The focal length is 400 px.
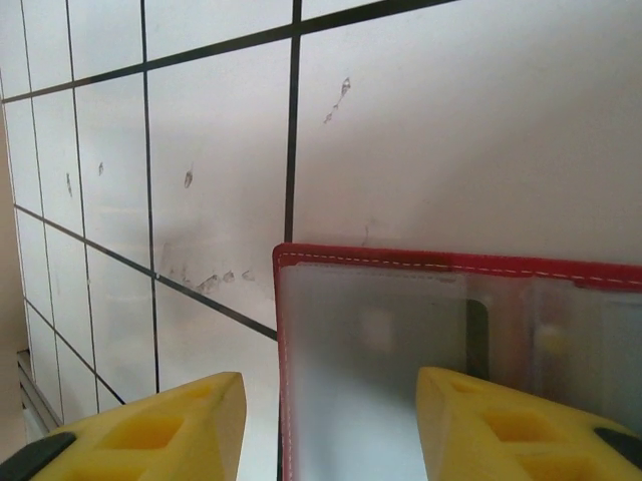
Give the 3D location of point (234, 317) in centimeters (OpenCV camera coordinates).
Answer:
(-3.5, 2.9, 15.9)

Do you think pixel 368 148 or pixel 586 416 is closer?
pixel 586 416

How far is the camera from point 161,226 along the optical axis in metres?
0.191

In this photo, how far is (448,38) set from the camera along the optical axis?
8.8 cm

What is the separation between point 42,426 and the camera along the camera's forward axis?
1.433ft

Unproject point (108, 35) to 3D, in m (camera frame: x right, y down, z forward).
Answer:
(-0.110, -0.109, 0.204)

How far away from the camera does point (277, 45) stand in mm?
124

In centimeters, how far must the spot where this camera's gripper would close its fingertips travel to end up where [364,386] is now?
2.2

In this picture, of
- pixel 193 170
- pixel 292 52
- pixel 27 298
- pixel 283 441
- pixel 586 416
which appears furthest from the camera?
pixel 27 298

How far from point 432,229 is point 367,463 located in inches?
2.80

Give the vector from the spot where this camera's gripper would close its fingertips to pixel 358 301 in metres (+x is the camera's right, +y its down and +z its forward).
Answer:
(0.008, -0.019, 0.016)

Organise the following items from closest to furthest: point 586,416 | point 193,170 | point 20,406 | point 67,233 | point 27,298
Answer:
point 586,416 < point 193,170 < point 67,233 < point 27,298 < point 20,406

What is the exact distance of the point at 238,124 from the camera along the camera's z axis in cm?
14.2

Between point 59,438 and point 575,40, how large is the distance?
113mm

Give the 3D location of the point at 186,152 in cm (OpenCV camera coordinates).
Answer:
(-5.7, -3.9, 16.7)

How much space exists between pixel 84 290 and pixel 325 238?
239 millimetres

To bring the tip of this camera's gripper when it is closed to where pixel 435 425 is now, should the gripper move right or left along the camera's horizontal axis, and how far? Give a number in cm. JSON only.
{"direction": "right", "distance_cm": 2.1}

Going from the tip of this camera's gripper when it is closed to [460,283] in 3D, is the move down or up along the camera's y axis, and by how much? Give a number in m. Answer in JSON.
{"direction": "up", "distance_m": 0.026}

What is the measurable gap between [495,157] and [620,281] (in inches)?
1.31

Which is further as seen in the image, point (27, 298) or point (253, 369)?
point (27, 298)

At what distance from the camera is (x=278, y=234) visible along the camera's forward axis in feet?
0.441

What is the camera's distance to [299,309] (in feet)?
0.409

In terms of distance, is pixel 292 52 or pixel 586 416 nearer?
pixel 586 416

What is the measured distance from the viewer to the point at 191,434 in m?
0.063

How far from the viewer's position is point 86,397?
0.314 meters

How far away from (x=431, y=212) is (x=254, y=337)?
3.44 inches

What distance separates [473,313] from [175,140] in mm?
143
